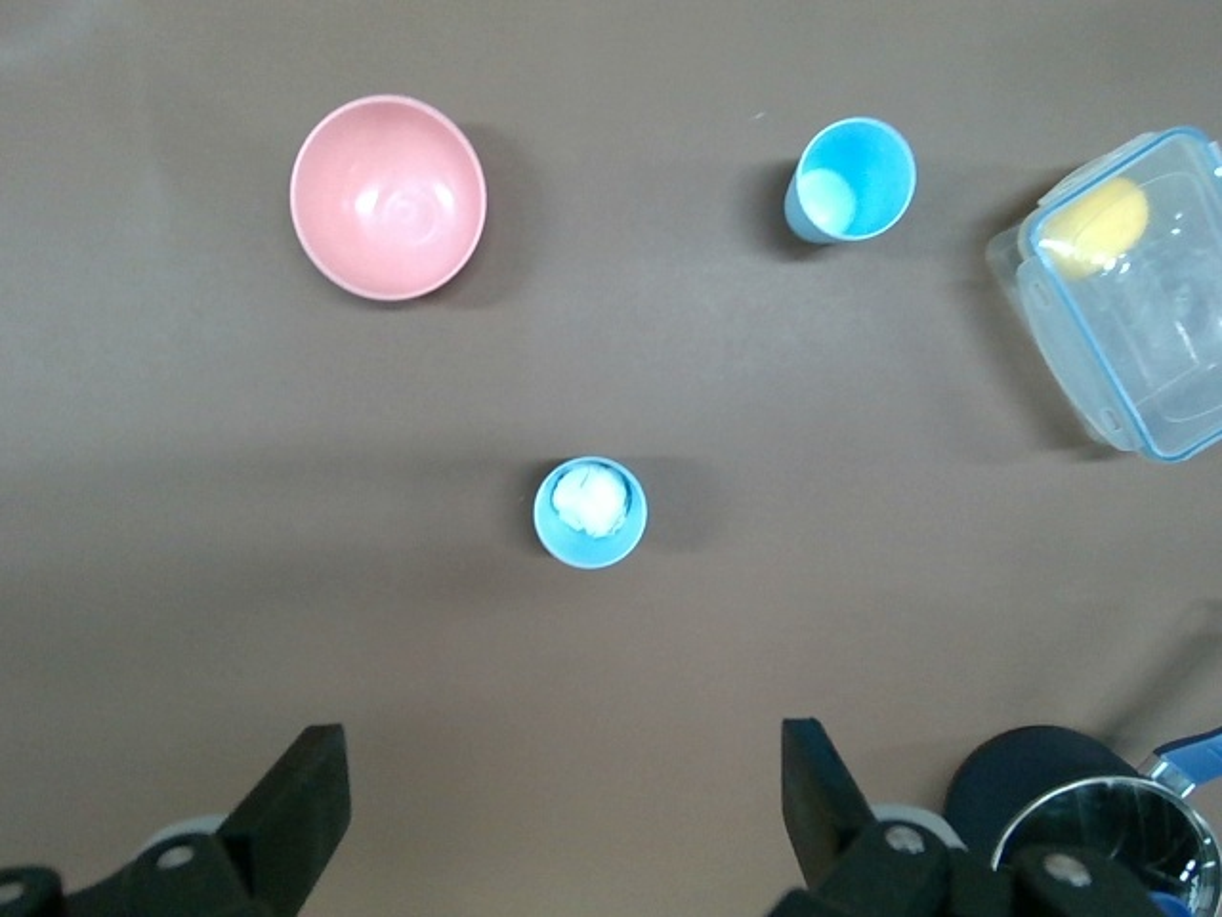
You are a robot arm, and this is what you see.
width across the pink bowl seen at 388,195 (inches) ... 5.3
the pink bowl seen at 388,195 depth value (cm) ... 53.9
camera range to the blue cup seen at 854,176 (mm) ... 532
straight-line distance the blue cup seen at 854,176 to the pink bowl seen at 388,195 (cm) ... 33.9
